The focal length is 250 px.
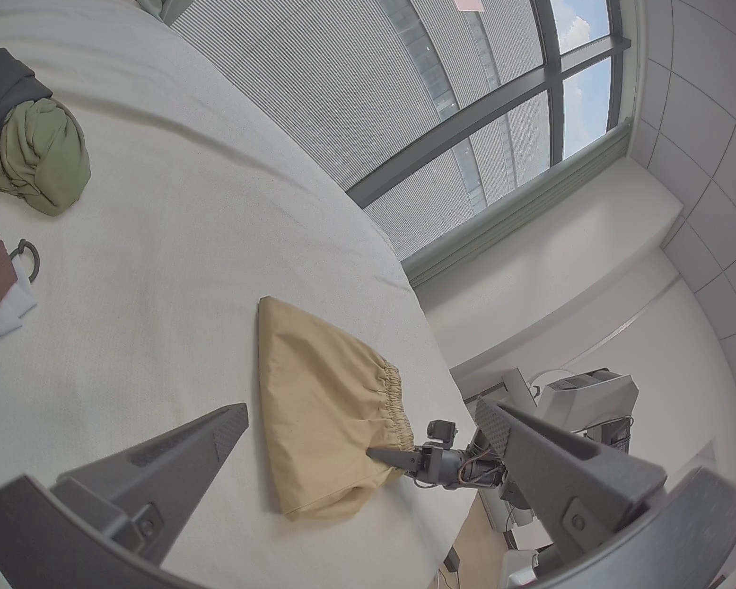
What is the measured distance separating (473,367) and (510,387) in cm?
39.9

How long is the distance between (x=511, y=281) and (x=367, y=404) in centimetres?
200.5

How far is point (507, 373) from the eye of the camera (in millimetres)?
2029

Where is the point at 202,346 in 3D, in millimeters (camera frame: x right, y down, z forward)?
(-163, 53, 211)

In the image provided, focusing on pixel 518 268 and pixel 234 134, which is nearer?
pixel 234 134

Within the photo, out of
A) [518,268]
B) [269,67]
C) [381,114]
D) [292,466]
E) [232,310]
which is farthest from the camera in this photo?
[518,268]

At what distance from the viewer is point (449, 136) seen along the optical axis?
1214 millimetres

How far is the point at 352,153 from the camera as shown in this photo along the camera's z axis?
1262 mm

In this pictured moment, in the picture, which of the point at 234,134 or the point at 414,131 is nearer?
the point at 234,134

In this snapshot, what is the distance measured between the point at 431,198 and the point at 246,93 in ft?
4.17

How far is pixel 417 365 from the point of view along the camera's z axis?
75.5 cm

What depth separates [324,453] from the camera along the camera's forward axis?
0.24m

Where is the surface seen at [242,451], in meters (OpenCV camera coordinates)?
(-0.115, 0.148, 0.190)

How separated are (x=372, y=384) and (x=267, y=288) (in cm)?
21.3

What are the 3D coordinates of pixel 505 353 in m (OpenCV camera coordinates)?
(1.372, 0.596, 2.249)

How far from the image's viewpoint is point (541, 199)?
1.72 m

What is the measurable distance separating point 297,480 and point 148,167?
0.40 m

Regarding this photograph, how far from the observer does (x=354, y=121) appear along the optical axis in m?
1.11

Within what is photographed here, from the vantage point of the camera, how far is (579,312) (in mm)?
2046

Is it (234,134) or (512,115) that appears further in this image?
(512,115)

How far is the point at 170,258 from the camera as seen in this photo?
0.22 m

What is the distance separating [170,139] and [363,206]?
1.23 metres

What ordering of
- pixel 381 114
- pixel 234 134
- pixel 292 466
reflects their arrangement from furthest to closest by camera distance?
pixel 381 114
pixel 234 134
pixel 292 466
